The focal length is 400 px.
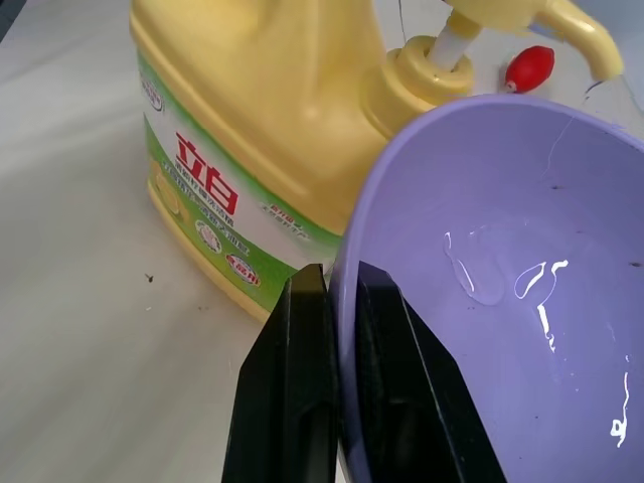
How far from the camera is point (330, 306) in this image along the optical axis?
7.2 centimetres

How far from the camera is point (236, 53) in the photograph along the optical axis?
0.123 m

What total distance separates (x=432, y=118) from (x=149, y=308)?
0.629 feet

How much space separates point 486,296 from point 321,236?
0.062 meters

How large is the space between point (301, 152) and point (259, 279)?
0.285 feet

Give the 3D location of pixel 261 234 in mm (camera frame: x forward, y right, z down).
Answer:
(160, -22, -3)

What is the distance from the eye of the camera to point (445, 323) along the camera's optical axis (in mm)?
133

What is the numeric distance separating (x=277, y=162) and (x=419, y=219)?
4.9 cm

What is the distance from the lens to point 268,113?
0.396 ft

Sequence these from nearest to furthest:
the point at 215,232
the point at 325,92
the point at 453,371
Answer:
the point at 453,371, the point at 325,92, the point at 215,232

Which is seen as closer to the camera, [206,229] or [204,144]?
[204,144]

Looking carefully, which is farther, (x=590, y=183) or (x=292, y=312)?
(x=590, y=183)

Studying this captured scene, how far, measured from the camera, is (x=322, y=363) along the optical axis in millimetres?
61

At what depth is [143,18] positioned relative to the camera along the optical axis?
0.132 metres

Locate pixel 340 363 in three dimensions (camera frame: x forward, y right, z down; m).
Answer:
(0.069, 0.004, 0.021)

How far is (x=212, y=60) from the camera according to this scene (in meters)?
0.123

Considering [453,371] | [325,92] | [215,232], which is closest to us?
[453,371]

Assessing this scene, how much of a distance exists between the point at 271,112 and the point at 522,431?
13.1 centimetres

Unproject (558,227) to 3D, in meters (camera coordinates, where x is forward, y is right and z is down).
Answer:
(0.144, 0.088, -0.005)

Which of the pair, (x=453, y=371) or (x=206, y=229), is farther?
(x=206, y=229)

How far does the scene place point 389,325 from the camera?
0.220 feet

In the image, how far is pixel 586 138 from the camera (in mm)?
123

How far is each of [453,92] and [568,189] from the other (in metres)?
0.058
